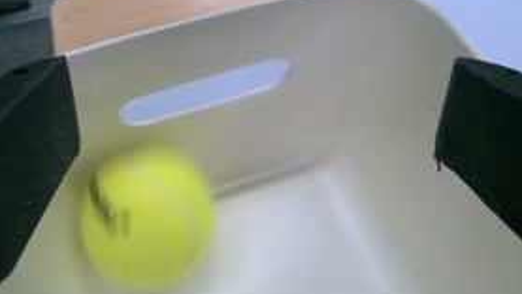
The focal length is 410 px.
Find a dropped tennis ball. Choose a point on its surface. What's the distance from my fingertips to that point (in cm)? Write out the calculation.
Where the fingertips would meet: at (249, 93), depth ≈ 10.8 cm
Dropped tennis ball: at (147, 215), depth ≈ 20.7 cm
Forward = object depth − fingertip depth = 20.7 − 10.8 = 9.9 cm
Right of the fingertips ≈ -4.7 cm
Down from the fingertips ≈ 5.8 cm
Straight-line distance = √(forward² + right² + down²) = √(9.9² + (-4.7)² + 5.8²) = 12.4 cm
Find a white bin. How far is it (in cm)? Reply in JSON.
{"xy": [360, 46], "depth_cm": 18.6}
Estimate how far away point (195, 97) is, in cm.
30.1
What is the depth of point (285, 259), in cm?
25.0
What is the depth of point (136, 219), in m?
0.21
